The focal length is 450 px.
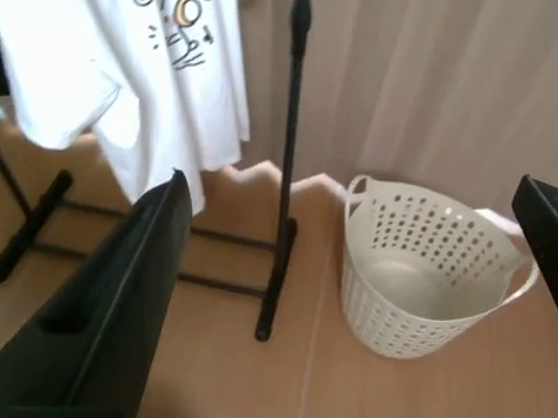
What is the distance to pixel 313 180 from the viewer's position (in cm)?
152.9

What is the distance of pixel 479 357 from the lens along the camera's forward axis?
1166mm

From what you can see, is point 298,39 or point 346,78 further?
point 346,78

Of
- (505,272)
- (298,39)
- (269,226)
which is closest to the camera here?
(298,39)

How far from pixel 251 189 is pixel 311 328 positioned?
540mm

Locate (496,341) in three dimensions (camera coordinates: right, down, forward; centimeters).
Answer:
(62.5, 38.0, 119.5)

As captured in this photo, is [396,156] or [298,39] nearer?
[298,39]

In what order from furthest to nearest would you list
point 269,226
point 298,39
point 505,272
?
point 269,226 → point 505,272 → point 298,39

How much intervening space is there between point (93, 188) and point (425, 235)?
106.1 cm

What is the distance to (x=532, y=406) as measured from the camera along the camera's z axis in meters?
1.08

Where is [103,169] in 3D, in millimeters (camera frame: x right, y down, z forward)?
(-583, -134, 1544)

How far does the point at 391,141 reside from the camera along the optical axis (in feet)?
4.32

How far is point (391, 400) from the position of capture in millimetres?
1093

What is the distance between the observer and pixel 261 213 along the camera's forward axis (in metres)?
1.47

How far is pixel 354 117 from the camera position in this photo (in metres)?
1.28

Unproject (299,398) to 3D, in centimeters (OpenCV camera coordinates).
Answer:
(5.5, 47.2, 109.1)

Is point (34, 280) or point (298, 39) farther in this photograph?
point (34, 280)

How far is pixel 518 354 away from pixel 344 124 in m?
0.83

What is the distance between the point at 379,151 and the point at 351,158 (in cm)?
9.4

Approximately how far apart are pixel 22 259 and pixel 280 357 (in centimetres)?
76.4

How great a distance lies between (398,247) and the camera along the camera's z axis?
1320mm

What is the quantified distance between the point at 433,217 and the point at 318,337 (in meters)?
0.47

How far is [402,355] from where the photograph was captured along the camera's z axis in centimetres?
114.6
